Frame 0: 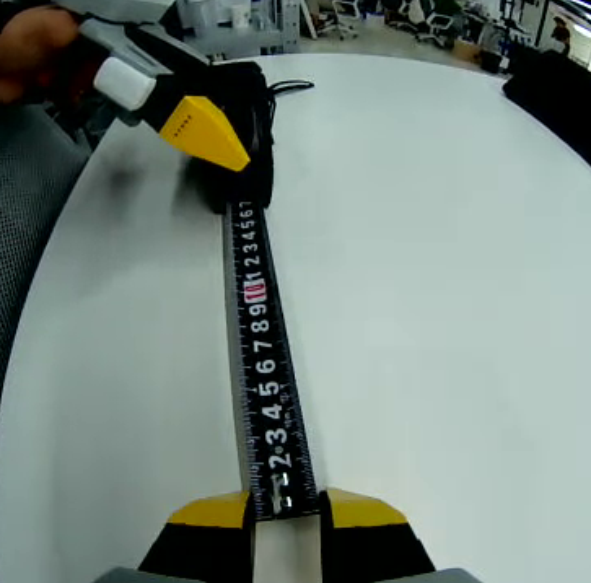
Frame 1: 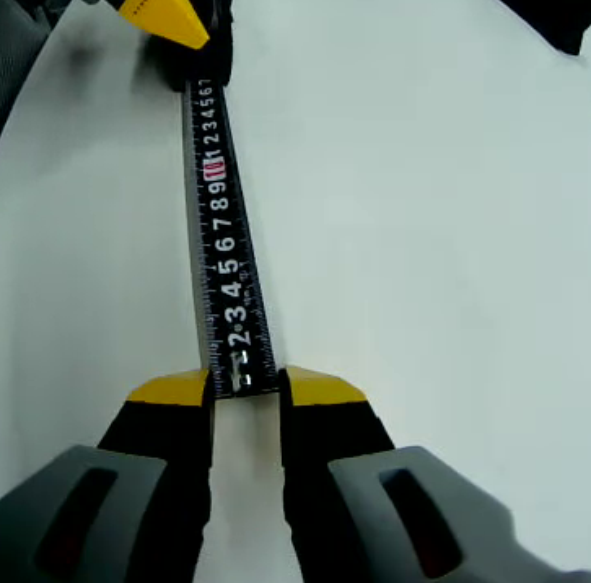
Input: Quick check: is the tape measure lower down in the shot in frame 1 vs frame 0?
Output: No.
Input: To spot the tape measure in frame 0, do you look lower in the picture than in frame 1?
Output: Yes.
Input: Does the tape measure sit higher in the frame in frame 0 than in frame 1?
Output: No.
